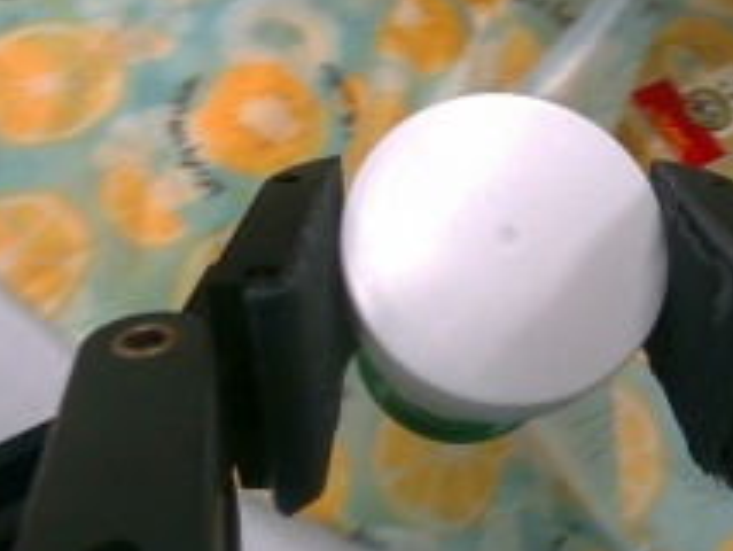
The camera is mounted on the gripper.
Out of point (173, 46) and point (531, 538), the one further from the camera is point (173, 46).
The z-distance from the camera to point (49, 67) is 0.28 meters.
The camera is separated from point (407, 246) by 0.08 meters.
